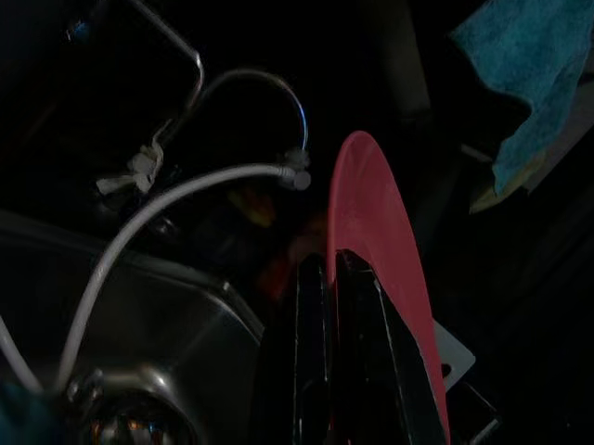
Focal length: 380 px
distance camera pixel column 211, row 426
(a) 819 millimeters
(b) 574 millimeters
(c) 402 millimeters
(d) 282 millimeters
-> b
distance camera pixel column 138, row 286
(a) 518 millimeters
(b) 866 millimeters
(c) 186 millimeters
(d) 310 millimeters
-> a
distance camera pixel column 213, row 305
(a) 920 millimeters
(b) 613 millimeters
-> b
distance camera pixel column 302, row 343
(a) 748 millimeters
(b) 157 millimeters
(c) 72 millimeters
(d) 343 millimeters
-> c
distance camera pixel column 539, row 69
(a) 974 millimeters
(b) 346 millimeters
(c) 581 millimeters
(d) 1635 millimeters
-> b
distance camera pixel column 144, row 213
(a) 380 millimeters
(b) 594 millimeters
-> a
